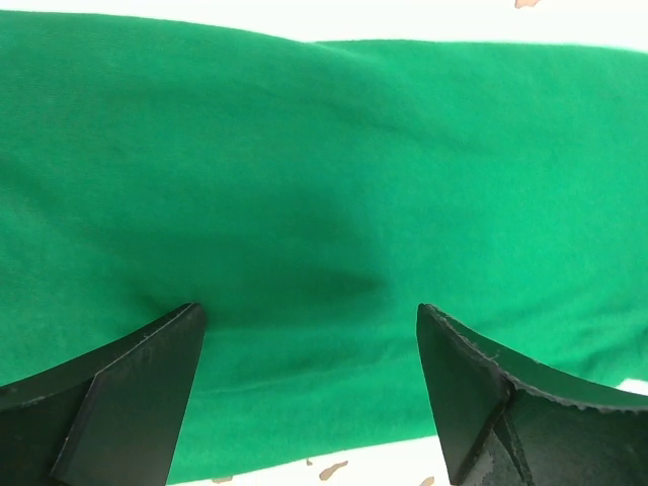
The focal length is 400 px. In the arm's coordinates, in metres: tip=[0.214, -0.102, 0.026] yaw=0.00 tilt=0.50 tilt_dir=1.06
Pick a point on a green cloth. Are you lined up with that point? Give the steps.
Green cloth: pixel (307, 189)
Spot straight below the gripper: (303, 299)
Offset right in the image ≈ 0.003 m
Offset up in the image ≈ 0.043 m
Image right, in the arm's axes = (cos(yaw), sin(yaw)) = (cos(0.00), sin(0.00)) = (1.000, 0.000)
Image up, in the arm's axes = (-sin(yaw), cos(yaw)) = (0.000, 1.000)
Move = offset right * image right + offset up * image up = 0.003 * (1.000, 0.000) + 0.043 * (0.000, 1.000) = (0.003, 0.043) m
Target = tip + move = (0.214, -0.102) + (0.003, 0.043) = (0.217, -0.059) m
Length of the move = sqrt(0.003^2 + 0.043^2) = 0.043 m
Lined up (within 0.02 m)? 0.043 >= 0.02, so no
